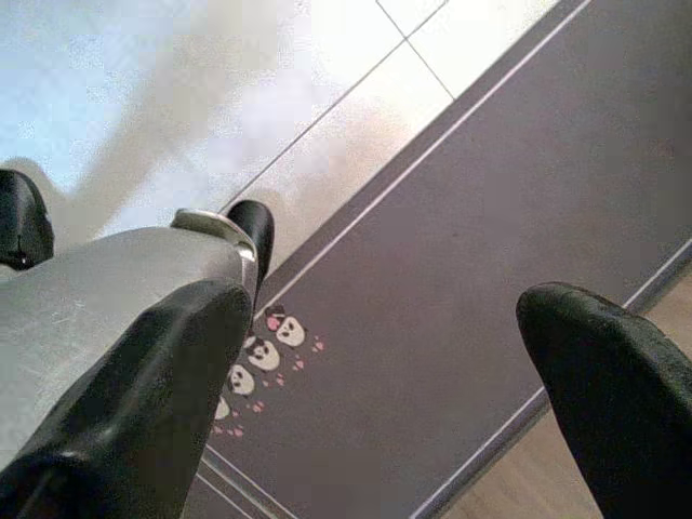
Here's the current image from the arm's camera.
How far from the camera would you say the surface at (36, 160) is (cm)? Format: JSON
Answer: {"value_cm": 54.9}
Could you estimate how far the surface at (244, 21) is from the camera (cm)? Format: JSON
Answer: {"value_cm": 55.4}
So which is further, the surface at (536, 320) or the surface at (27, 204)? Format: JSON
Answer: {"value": "surface at (27, 204)"}
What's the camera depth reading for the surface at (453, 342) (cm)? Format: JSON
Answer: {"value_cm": 65.2}
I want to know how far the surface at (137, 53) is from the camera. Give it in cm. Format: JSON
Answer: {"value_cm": 54.0}
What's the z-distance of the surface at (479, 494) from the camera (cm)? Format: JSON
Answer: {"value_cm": 65.5}
